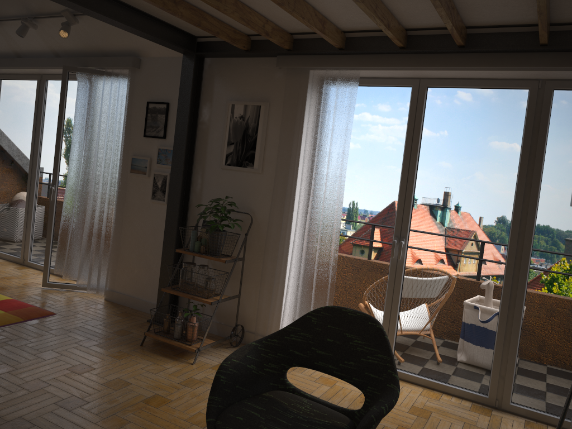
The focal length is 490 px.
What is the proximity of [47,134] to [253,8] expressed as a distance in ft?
11.7

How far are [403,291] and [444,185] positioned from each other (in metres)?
0.85

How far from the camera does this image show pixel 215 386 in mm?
2081

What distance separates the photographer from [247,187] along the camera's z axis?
13.5 ft

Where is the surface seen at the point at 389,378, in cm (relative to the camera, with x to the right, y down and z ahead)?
(43, 77, 205)

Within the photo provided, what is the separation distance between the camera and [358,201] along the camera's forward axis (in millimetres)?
3897

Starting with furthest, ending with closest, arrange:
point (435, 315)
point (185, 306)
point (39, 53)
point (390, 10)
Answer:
point (39, 53), point (185, 306), point (435, 315), point (390, 10)

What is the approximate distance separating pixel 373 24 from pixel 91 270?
3481 mm

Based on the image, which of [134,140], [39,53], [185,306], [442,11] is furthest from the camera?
[39,53]

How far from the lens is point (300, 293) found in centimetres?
373

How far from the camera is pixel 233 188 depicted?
4.18m

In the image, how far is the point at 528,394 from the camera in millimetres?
3307

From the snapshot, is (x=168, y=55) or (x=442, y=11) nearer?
(x=442, y=11)

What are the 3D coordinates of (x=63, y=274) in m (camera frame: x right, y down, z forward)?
(-2.20, 0.80, 4.88)

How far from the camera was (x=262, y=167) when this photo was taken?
4.05m

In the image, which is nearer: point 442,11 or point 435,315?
point 442,11

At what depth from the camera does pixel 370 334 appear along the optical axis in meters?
2.23

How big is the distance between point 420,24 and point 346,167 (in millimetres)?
1100

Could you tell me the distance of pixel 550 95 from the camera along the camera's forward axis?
327cm

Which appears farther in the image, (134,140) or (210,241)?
(134,140)

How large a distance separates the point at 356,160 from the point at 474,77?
3.41 ft

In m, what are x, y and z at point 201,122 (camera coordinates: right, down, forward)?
(-0.75, -0.63, 4.36)

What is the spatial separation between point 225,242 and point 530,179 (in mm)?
2382
